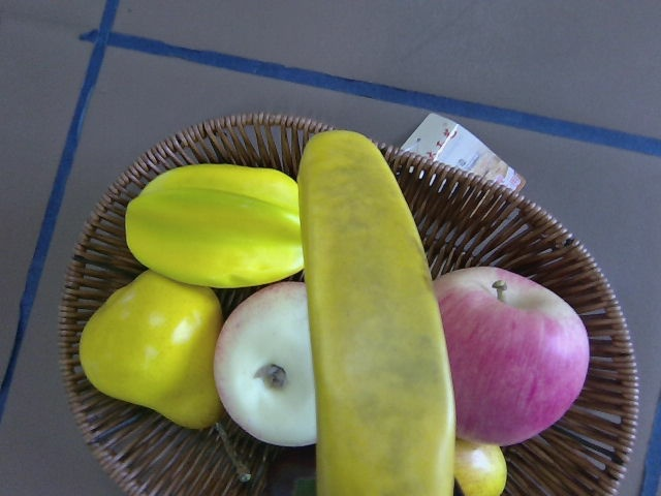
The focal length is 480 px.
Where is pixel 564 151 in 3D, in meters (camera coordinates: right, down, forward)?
(0.140, -0.057, 0.287)

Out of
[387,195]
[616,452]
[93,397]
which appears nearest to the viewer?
[387,195]

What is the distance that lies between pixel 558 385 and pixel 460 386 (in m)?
0.039

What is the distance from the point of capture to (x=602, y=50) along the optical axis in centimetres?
28.8

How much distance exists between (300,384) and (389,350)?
0.141 metres

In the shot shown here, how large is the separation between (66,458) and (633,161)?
40.2cm

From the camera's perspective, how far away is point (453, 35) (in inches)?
11.79

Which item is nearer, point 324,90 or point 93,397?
point 93,397

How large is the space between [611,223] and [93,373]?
29.9 centimetres

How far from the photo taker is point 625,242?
0.916 feet

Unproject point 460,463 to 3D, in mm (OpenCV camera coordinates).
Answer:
(60, 102, 224)

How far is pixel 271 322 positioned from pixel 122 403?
123 millimetres

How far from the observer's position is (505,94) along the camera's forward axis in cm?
29.3

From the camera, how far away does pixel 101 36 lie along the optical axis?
0.330 m

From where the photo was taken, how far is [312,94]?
1.012 feet

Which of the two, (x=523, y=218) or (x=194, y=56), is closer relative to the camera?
(x=523, y=218)

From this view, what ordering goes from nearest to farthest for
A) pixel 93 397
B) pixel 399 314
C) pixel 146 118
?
pixel 399 314 < pixel 93 397 < pixel 146 118

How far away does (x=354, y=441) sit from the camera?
0.081 meters

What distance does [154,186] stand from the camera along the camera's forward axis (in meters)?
0.259

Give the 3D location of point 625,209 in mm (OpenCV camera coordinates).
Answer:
(173, -22, 280)

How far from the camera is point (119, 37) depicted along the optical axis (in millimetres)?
329

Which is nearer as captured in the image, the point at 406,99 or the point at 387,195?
the point at 387,195

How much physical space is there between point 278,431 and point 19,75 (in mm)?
308
